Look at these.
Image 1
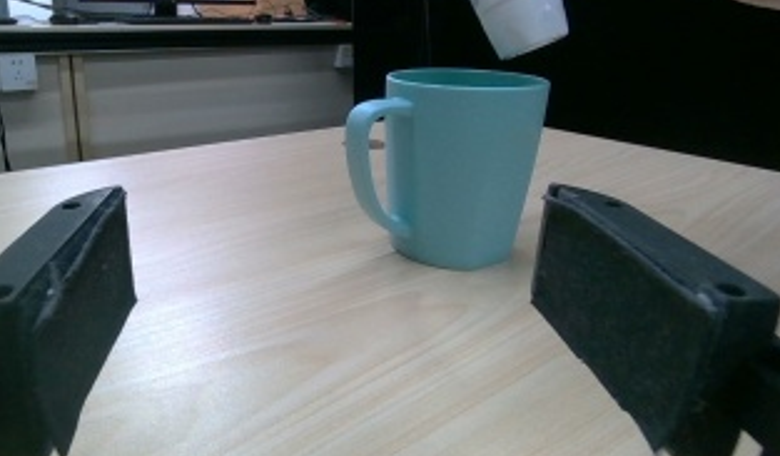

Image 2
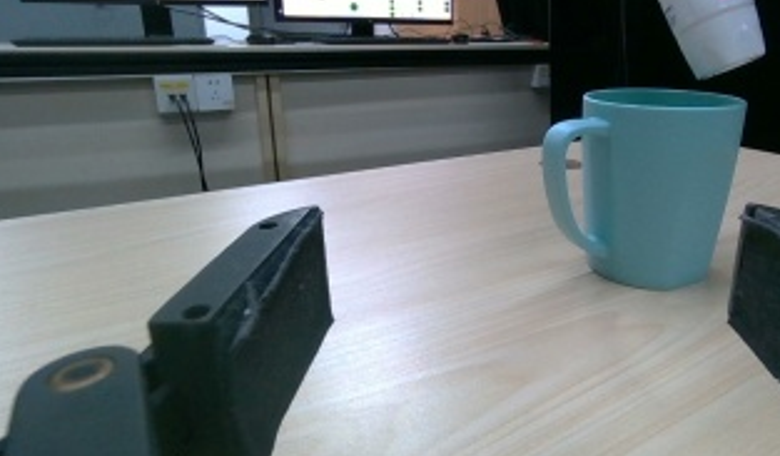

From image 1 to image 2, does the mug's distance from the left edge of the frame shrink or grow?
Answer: grow
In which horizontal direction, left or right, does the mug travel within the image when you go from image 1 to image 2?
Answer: right
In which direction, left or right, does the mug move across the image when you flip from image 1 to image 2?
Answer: right
